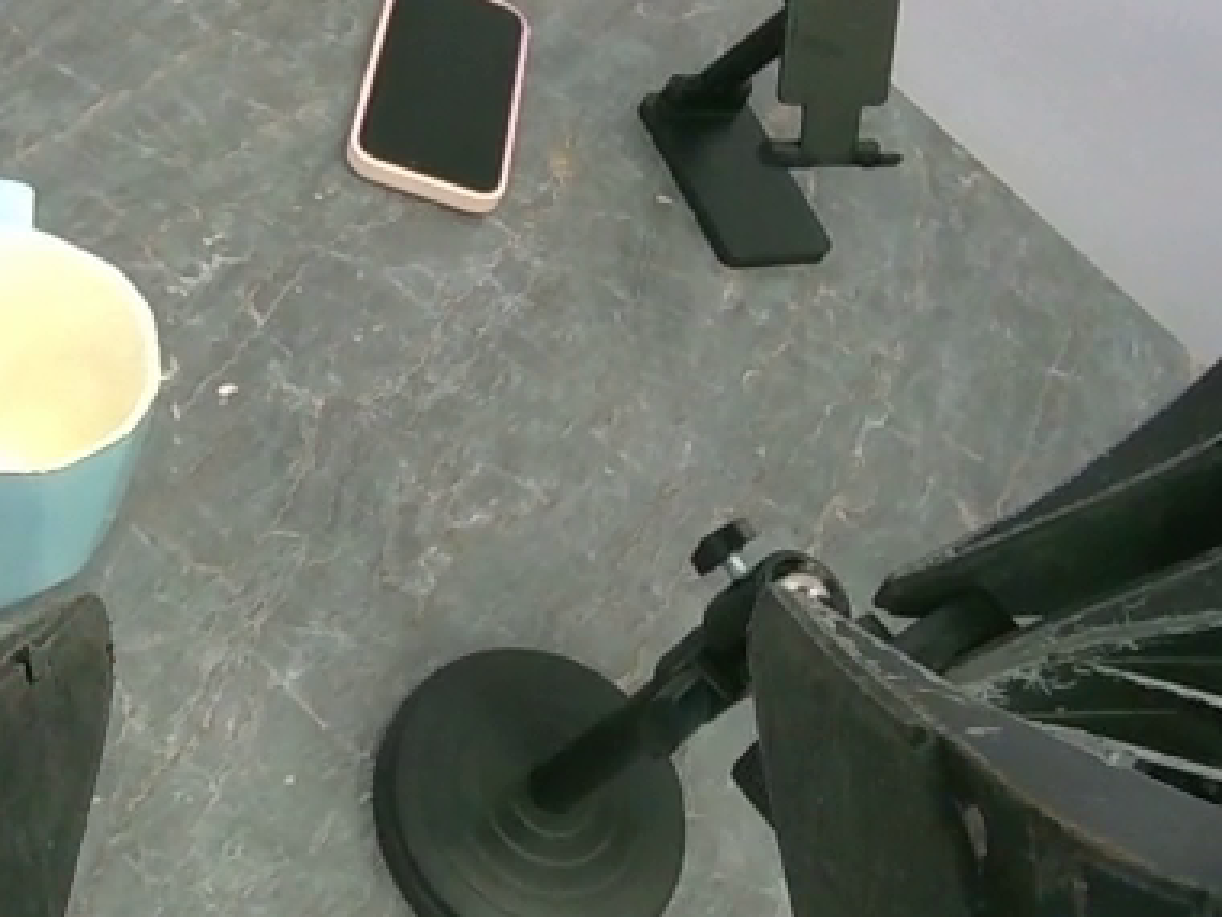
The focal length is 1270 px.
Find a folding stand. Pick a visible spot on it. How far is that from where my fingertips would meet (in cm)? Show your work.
Where the fingertips would meet: pixel (428, 619), depth ≈ 14.9 cm
Folding stand: pixel (828, 37), depth ≈ 57.6 cm
Forward = object depth − fingertip depth = 57.6 − 14.9 = 42.7 cm
Right of the fingertips ≈ 17.8 cm
Down from the fingertips ≈ -21.3 cm
Distance = √(forward² + right² + down²) = √(42.7² + 17.8² + (-21.3)²) = 50.9 cm
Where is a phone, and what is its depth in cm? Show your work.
Pixel: (435, 120)
Edges: (368, 72), (515, 109)
Size in pixels = √((515 − 368)² + (109 − 72)²) = 152 px
Actual size ≈ 7.4 cm
Depth = focal length × actual size / size in pixels = 1270 × 7.4 / 152 = 61.8 cm
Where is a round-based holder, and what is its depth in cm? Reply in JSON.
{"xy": [541, 892], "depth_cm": 41.1}
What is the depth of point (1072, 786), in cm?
8.8
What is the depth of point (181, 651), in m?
0.430
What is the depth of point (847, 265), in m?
0.662
